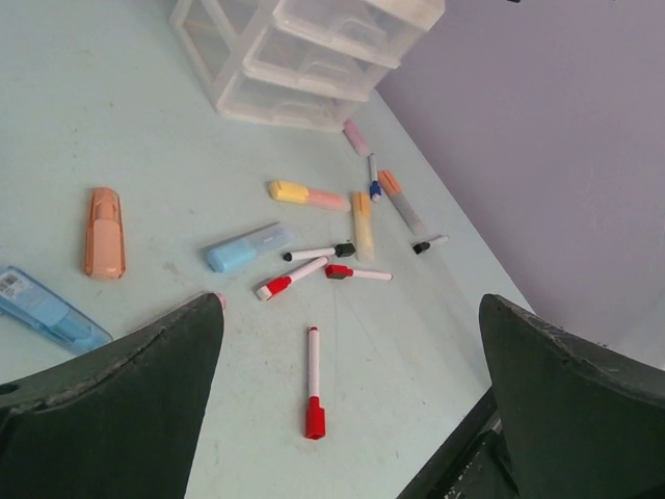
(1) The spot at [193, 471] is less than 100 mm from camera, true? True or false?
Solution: false
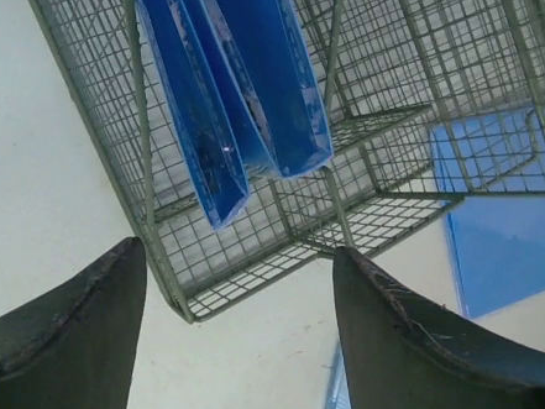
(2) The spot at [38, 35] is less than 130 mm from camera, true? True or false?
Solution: false
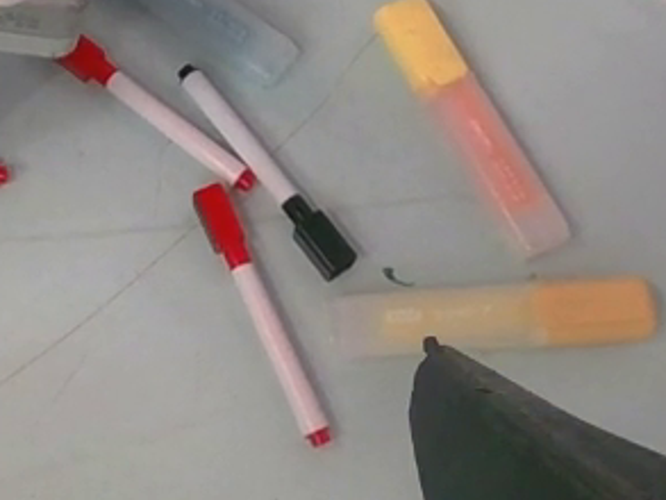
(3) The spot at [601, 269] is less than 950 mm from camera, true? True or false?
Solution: true
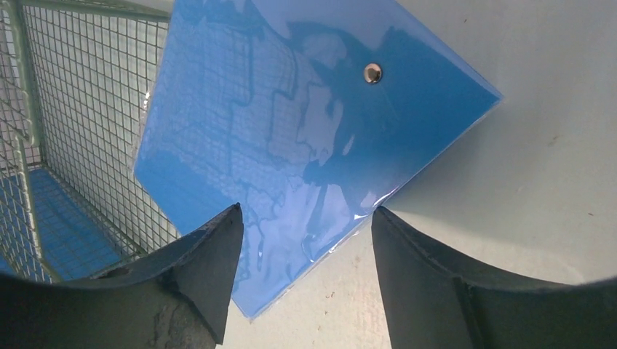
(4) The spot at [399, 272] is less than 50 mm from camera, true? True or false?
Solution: false
